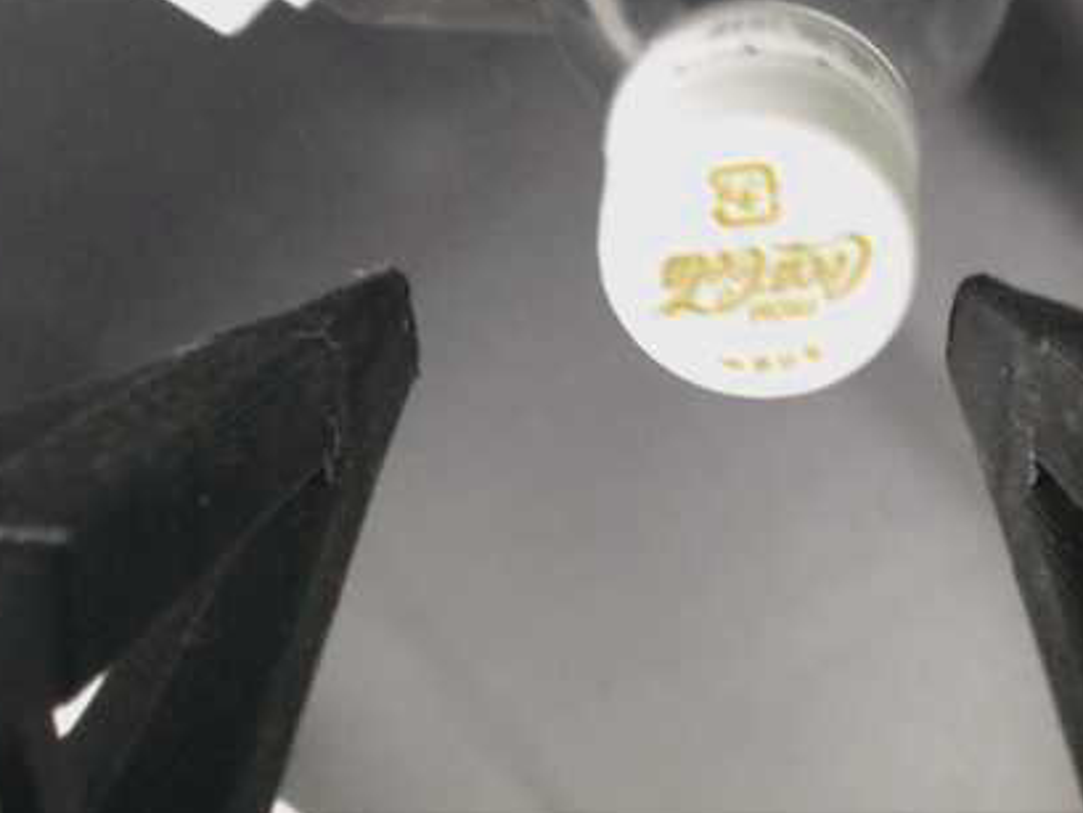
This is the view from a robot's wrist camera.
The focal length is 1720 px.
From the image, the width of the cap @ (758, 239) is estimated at 2.9 cm.
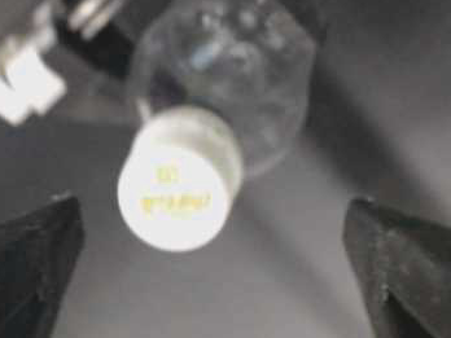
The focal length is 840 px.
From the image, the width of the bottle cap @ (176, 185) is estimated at 3.1 cm.
